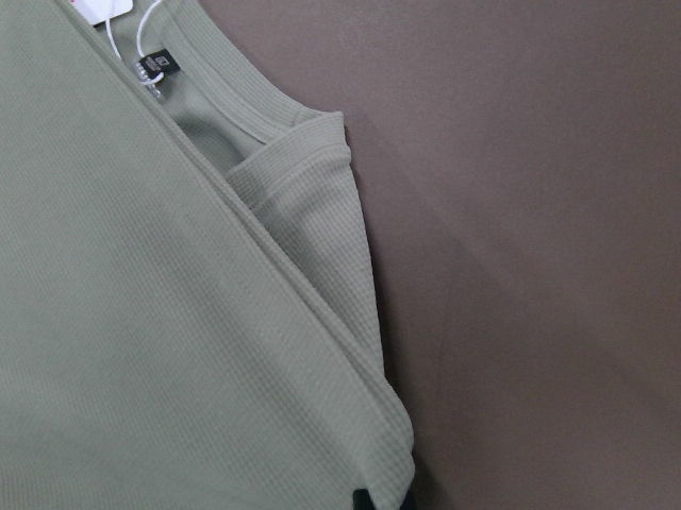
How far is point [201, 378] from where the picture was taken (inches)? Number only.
7.5
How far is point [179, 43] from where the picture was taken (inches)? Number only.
9.5
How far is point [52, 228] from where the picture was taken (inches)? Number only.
9.5
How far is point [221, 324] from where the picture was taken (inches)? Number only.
7.4
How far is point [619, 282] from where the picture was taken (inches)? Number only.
7.6
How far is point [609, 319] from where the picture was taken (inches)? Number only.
7.6
